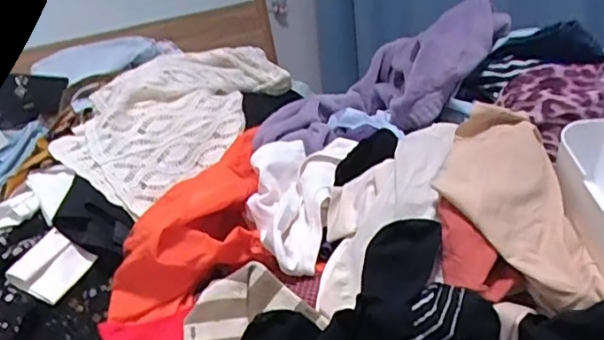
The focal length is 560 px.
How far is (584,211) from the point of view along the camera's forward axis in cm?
56.0

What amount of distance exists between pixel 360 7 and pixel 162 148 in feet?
4.730

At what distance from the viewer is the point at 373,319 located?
0.522 m

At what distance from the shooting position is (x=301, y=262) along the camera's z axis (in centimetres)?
61.3

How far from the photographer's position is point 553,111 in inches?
25.22

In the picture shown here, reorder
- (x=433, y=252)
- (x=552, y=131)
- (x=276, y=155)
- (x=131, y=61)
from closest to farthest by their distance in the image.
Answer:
1. (x=433, y=252)
2. (x=552, y=131)
3. (x=276, y=155)
4. (x=131, y=61)

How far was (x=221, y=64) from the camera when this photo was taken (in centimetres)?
100.2

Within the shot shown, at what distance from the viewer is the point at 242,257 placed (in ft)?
2.241

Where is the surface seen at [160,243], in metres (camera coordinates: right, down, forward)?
(-0.160, 0.083, 0.637)

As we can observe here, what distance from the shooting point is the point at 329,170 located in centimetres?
70.7

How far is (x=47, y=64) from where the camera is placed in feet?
4.676

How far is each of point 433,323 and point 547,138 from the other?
0.271m

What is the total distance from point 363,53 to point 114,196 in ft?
5.183

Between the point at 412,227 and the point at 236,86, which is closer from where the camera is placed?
the point at 412,227

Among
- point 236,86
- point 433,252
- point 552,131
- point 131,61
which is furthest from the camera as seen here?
point 131,61

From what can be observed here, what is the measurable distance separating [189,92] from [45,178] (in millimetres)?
256

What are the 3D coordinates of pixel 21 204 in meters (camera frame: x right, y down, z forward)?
(-0.357, 0.045, 0.719)

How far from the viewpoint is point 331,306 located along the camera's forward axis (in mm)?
575

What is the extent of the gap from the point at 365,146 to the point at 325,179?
0.210 feet

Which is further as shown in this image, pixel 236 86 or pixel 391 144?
pixel 236 86

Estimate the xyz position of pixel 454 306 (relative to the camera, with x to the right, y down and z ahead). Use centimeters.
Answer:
(14.5, 13.0, 53.6)

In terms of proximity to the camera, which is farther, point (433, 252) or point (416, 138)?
point (416, 138)

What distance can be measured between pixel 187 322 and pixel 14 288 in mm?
223
